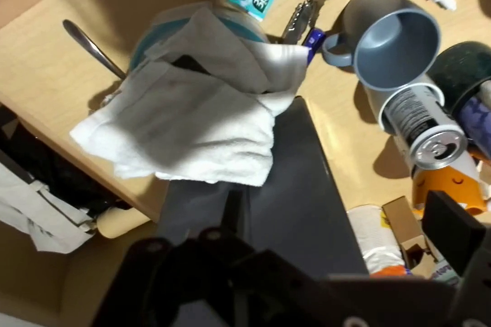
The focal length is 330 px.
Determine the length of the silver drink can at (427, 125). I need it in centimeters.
About 9.8cm
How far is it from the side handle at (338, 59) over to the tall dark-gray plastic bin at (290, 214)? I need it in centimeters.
About 17.2cm
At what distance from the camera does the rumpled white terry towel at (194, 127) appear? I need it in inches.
About 13.7in
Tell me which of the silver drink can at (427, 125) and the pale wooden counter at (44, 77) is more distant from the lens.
The pale wooden counter
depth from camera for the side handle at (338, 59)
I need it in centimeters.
About 35.6cm
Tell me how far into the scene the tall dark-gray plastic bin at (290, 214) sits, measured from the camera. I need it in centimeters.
About 32.3cm
